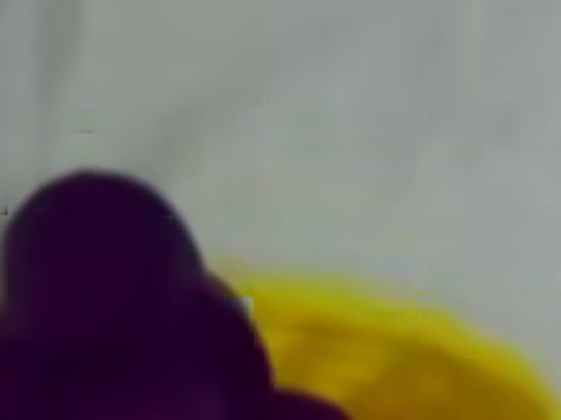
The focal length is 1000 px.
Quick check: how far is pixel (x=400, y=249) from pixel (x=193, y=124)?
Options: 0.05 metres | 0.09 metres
0.09 metres
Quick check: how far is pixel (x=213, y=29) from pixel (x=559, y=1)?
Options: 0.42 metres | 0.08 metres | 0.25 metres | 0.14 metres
0.14 metres
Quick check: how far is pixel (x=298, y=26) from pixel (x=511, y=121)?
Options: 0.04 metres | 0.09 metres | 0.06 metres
0.09 metres
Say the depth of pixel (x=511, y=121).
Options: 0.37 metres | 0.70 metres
0.37 metres
